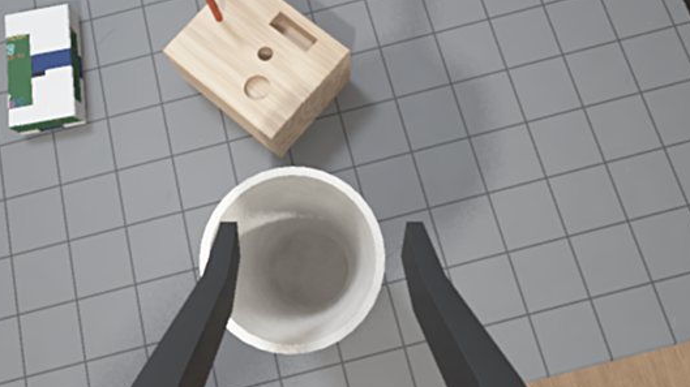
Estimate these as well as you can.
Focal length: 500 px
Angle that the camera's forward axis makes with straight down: 11°
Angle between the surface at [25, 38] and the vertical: 90°
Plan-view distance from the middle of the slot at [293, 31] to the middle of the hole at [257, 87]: 4 centimetres
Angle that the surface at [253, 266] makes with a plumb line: 6°
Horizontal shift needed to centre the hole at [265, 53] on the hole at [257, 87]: 2 centimetres
